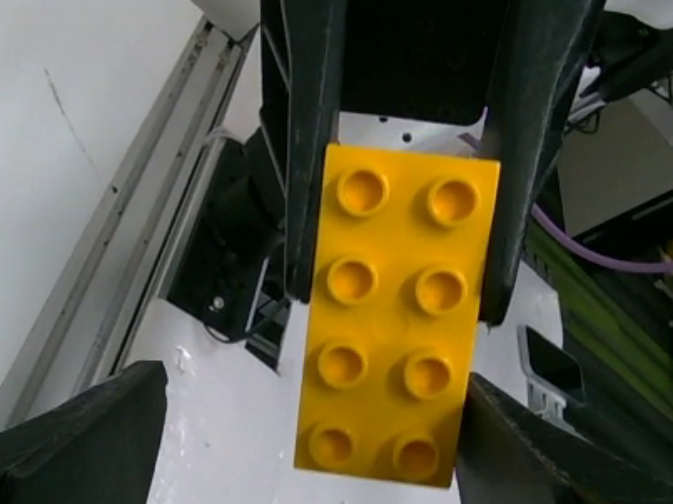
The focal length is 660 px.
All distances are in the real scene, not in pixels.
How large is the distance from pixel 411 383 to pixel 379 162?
41 millimetres

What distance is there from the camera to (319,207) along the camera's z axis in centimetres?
12.5

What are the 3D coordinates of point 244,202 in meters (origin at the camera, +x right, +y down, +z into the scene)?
(-0.074, -0.039, 0.535)

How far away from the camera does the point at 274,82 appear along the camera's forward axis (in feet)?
0.595

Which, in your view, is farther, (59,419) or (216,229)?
(216,229)

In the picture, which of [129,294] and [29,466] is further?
[129,294]

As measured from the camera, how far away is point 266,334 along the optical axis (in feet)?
1.883

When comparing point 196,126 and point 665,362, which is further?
point 665,362

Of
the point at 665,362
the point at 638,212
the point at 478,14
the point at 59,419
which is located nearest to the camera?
the point at 59,419

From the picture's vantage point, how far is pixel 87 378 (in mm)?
444

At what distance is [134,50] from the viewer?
61.1 centimetres

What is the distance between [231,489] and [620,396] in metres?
3.272

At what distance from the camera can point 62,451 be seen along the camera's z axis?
0.313ft

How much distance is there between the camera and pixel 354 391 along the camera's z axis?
12.4 centimetres

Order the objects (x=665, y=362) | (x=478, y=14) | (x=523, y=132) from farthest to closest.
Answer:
(x=665, y=362)
(x=478, y=14)
(x=523, y=132)

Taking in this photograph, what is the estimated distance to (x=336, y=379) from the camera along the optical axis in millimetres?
123

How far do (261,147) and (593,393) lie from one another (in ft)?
9.830

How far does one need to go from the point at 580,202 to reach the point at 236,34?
334.6 centimetres

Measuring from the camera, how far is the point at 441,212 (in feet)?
0.397

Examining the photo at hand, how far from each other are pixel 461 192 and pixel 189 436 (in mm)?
395

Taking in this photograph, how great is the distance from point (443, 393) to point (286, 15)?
0.079m

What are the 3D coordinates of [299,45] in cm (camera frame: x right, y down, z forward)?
(-0.7, -4.0, 13.0)

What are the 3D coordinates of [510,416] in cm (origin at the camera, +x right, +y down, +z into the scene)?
(2.9, 2.7, 10.7)
